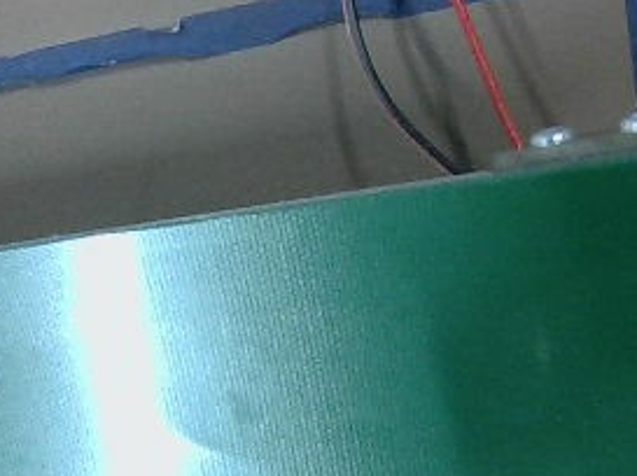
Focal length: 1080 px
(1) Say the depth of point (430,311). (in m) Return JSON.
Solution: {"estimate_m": 0.178}
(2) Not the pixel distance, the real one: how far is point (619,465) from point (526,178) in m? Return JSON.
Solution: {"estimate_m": 0.049}
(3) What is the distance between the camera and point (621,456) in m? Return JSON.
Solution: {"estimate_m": 0.171}
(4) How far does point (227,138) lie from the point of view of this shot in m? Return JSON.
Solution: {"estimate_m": 0.260}
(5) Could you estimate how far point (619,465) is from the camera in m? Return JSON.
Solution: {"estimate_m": 0.171}
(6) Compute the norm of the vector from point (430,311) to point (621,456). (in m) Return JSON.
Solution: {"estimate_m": 0.039}
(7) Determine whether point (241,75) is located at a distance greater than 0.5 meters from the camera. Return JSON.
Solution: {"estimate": false}
